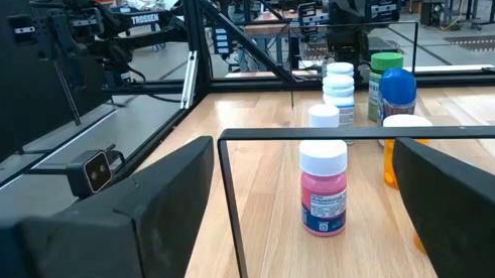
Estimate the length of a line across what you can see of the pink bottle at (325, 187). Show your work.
Real span: about 3.6 cm
Opposite edges: (301, 187), (345, 187)
Span in pixels = 345 - 301 = 44 px
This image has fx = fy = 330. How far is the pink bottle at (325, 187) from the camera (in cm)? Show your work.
Depth = focal length * real span / span in pixels = 330 * 3.6 / 44 = 27.0 cm
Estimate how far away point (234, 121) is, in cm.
66.9
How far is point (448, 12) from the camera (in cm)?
445.2
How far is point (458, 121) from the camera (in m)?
0.582
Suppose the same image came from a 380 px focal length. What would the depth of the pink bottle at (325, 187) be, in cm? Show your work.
Depth = focal length * real span / span in pixels = 380 * 3.6 / 44 = 31.1 cm
